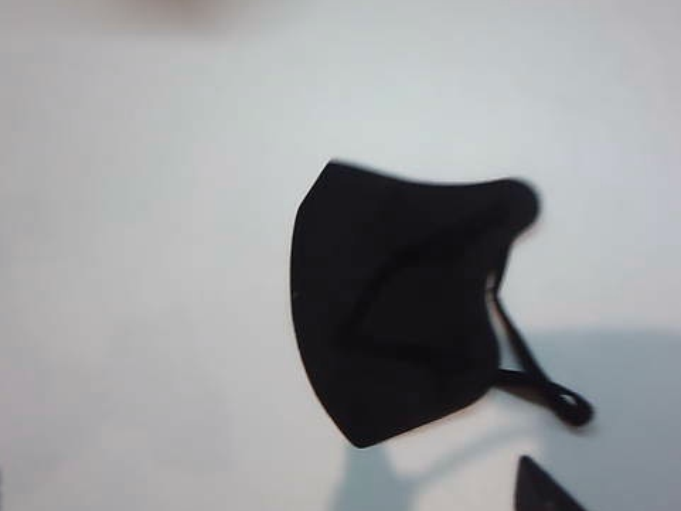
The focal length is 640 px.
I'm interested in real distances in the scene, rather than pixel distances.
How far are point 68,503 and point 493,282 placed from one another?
8.23 inches

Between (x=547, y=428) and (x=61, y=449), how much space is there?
21.2 cm

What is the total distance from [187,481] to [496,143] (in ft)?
0.655

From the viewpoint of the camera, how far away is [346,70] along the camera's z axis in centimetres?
32.5

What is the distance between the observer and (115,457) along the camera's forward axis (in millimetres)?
289

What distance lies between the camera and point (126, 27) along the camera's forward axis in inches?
14.81

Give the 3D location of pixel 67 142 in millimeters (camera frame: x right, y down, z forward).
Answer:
(-155, -64, 358)

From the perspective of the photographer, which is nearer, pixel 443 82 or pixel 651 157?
pixel 651 157

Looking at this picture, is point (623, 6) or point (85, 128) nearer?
point (623, 6)

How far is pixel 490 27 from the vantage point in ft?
1.021

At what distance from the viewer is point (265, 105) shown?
1.086ft

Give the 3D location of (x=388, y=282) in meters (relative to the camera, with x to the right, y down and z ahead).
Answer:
(0.021, 0.012, 0.281)

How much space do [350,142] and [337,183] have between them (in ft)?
0.074

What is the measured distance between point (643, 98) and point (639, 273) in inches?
3.11

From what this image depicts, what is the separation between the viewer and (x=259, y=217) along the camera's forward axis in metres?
0.310

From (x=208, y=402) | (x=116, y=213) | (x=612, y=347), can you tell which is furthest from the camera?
(x=116, y=213)

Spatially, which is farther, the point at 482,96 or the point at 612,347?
the point at 482,96

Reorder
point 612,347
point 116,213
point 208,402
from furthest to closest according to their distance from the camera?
point 116,213, point 208,402, point 612,347

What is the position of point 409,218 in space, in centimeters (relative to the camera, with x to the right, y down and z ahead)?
(3.1, -1.6, 28.7)

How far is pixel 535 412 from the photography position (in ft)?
0.826

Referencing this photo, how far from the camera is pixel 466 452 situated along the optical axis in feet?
0.831

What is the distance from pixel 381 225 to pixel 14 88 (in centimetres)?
25.3

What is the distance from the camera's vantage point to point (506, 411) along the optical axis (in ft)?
0.835
